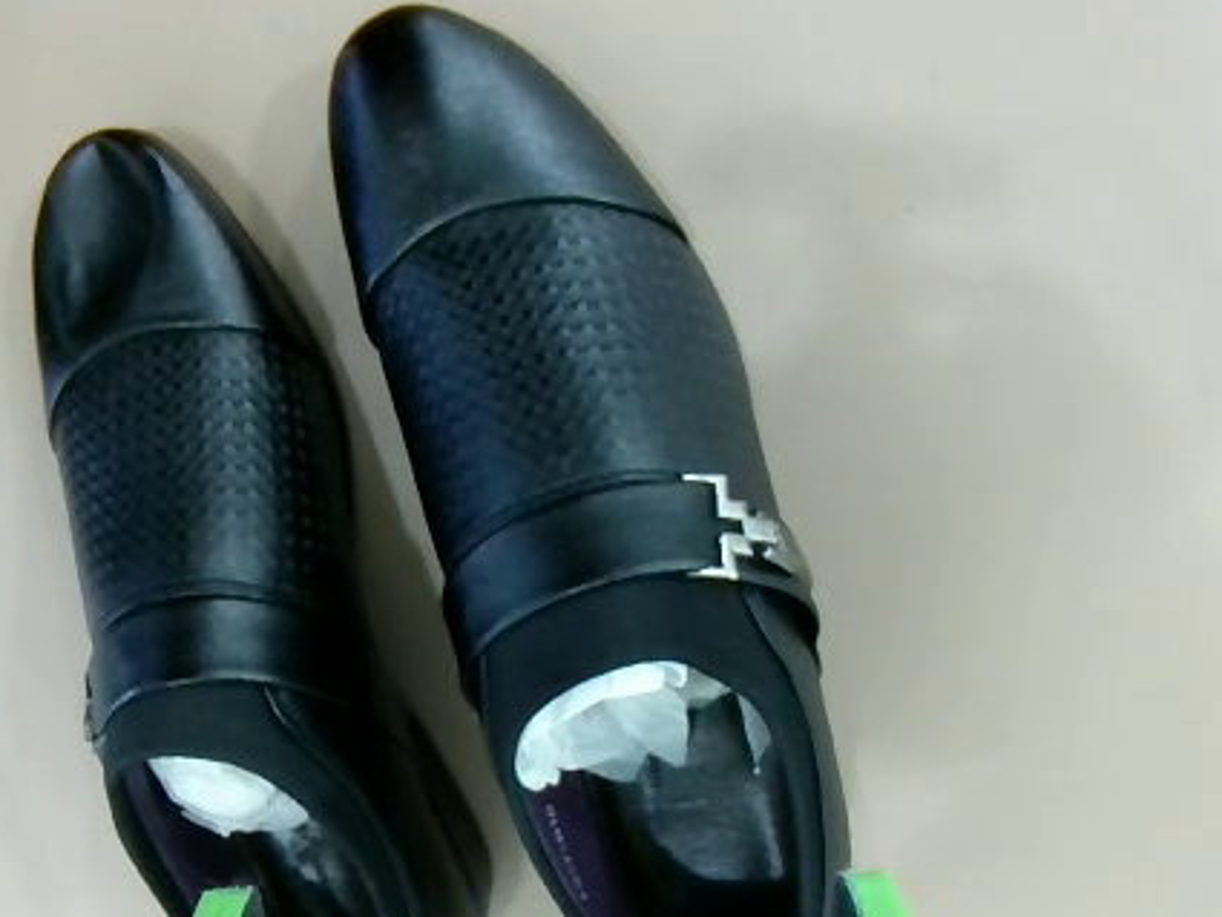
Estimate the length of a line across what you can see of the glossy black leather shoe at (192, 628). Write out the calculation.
Real span ≈ 7.1 cm
Opposite edges: (93, 661), (356, 575)
Apparent span = √((356 - 93)² + (661 - 575)²) = 277 px
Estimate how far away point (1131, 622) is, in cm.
28.0
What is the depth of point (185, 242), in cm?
25.8
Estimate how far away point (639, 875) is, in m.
0.261
